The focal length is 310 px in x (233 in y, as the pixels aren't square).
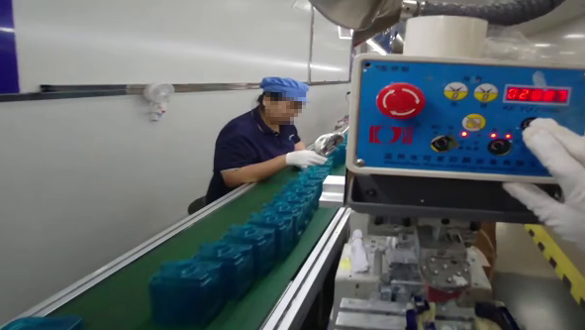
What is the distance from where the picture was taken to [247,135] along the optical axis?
1.47 meters

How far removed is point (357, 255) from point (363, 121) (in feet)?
1.84

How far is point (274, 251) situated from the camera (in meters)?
0.80

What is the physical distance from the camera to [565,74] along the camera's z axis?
0.627 feet

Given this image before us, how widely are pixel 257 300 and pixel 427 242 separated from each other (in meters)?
0.42

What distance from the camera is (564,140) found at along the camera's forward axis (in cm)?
18.8

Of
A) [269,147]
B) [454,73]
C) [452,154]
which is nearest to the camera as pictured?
[454,73]

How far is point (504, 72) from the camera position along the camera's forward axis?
205mm

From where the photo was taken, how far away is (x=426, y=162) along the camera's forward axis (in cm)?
26.5

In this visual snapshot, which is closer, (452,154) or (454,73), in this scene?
(454,73)

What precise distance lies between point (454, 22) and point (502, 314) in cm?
53.5

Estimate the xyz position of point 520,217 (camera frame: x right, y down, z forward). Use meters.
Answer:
(0.216, 0.072, 0.276)

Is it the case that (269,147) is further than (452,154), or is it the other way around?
(269,147)

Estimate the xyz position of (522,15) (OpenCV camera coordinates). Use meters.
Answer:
(0.799, -0.688, 0.814)

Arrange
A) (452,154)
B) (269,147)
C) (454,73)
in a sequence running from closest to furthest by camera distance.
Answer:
(454,73) < (452,154) < (269,147)

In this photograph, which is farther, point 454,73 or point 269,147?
point 269,147

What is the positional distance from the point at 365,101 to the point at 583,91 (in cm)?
18.6

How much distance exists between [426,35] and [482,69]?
0.305 feet

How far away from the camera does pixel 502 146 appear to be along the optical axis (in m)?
0.24

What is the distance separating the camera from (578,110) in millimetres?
202

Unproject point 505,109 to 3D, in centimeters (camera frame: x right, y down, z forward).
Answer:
(17.7, -5.6, 22.1)

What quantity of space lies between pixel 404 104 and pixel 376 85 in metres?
0.04

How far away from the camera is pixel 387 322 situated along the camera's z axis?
0.55 meters
